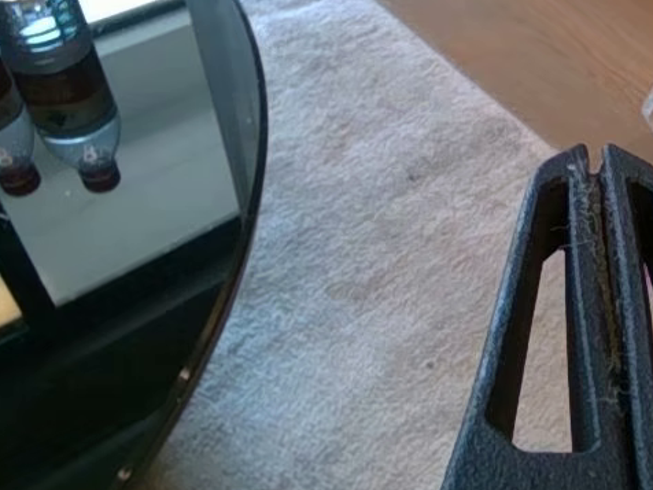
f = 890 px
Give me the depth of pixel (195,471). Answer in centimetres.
about 90.9 cm
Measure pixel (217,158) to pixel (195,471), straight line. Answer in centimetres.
about 46.7 cm
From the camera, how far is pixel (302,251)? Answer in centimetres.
about 108.0 cm
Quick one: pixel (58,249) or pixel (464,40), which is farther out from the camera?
pixel (464,40)
